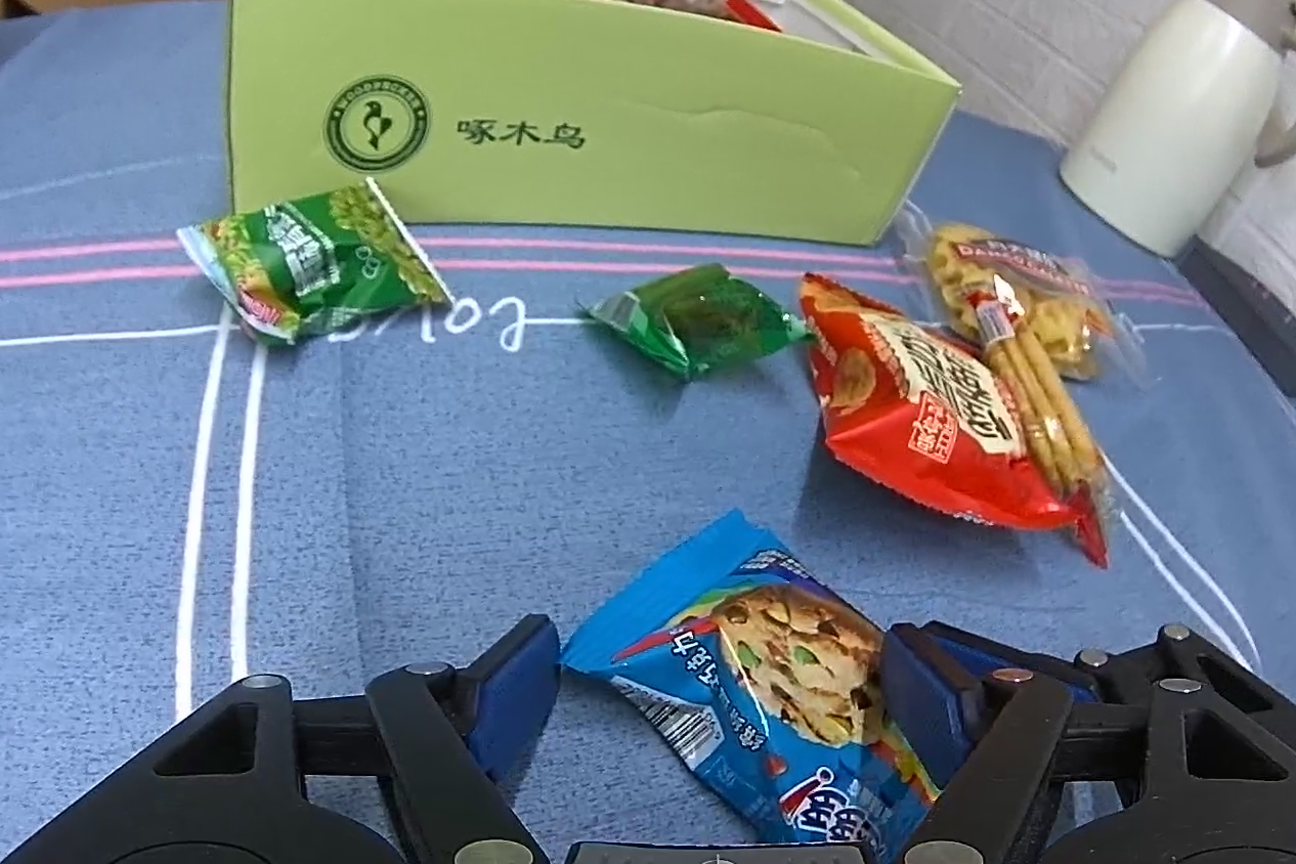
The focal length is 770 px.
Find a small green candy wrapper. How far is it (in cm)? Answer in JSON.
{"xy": [702, 319], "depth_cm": 22.4}
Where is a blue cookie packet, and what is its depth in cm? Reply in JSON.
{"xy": [774, 688], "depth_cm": 14.3}
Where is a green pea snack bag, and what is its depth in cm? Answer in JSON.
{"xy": [324, 268], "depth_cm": 19.0}
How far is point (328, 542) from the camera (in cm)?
16.1
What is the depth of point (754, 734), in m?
0.143
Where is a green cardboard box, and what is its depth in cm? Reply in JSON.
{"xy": [590, 115], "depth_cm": 24.3}
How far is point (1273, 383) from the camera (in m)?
0.470
